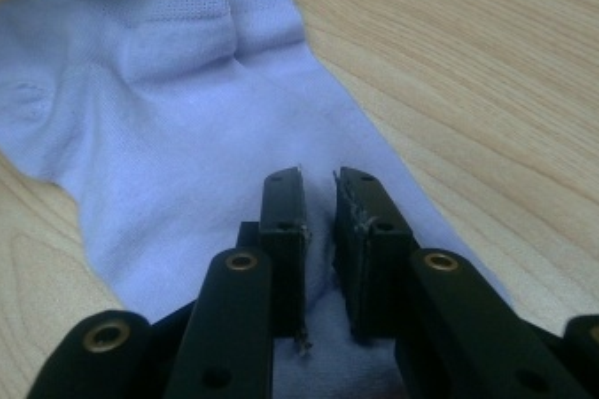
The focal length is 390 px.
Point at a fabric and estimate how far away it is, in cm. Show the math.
Position in the image: (162, 94)
Opposite edges: (96, 271), (348, 96)
Apparent size = √((348 - 96)² + (271 - 96)²) = 307 px
Real size ≈ 9.1 cm
Distance = focal length · real size / apparent size = 390 · 9.1 / 307 = 11.6 cm
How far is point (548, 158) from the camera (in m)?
0.12
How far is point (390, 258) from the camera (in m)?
0.07
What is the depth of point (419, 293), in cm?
6.3
